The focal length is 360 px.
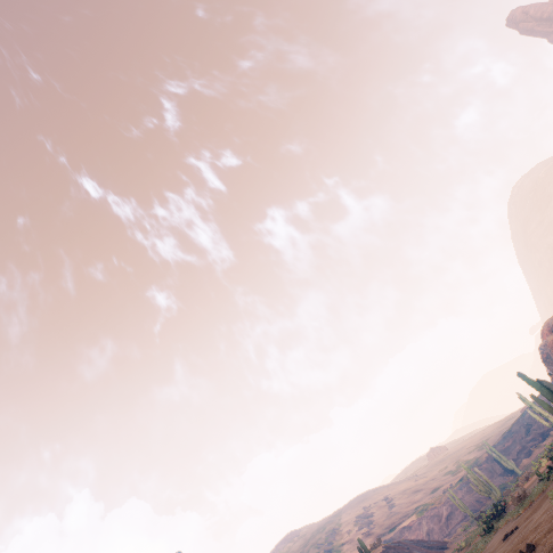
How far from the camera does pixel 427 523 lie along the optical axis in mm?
53154

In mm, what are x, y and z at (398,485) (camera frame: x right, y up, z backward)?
(23403, -41242, -76098)

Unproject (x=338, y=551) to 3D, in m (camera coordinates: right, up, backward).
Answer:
(9.30, -44.16, -61.18)

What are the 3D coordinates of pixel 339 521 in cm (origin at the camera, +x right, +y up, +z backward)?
(1100, -4564, -7077)

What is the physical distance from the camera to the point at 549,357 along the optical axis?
25.2m

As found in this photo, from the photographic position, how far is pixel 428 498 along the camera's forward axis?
200 feet

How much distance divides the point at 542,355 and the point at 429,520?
1559 inches

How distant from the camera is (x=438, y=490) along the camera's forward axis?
61.5m

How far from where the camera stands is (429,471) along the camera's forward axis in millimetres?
78649

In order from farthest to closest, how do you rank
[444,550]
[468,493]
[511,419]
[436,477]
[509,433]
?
[511,419], [436,477], [509,433], [468,493], [444,550]

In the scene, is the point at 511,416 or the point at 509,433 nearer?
the point at 509,433

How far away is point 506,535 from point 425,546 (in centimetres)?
2545

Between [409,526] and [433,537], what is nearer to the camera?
[433,537]

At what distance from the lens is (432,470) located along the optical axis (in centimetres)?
7798

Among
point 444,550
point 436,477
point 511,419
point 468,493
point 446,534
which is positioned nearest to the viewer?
point 444,550

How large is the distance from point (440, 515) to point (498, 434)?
2659cm

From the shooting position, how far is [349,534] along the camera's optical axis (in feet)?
211

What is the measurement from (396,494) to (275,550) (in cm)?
2910

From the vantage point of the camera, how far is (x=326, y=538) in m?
66.9

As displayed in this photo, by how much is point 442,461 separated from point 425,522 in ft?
97.4

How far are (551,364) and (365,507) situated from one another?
59.1 metres

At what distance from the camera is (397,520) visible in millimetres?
60036

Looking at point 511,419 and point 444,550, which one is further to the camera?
point 511,419
